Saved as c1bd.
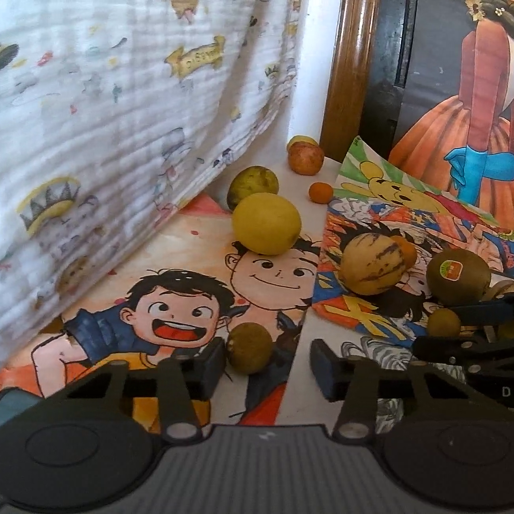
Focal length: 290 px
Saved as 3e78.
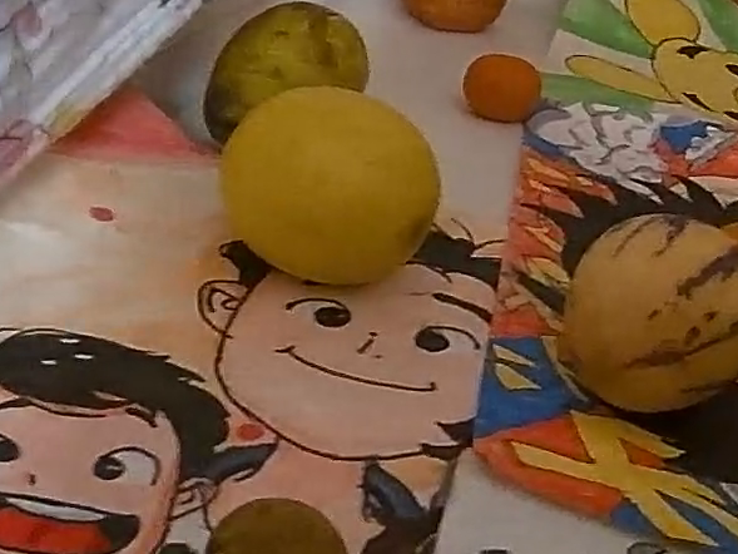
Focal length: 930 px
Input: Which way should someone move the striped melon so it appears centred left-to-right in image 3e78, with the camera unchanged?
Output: Left.
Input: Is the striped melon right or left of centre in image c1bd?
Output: Right.
